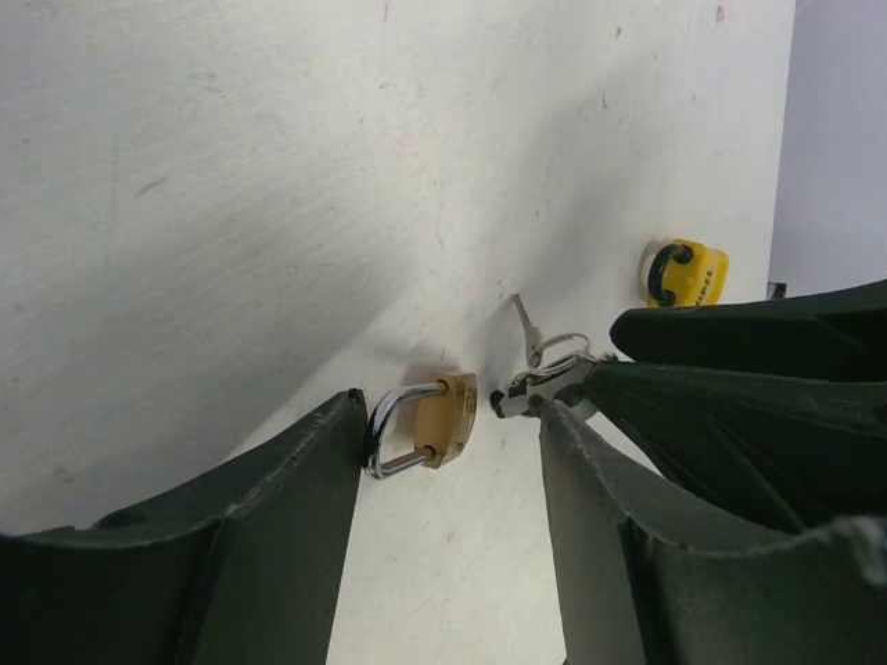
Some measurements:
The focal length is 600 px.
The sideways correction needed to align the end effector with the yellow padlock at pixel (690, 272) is 127 millimetres to the right.
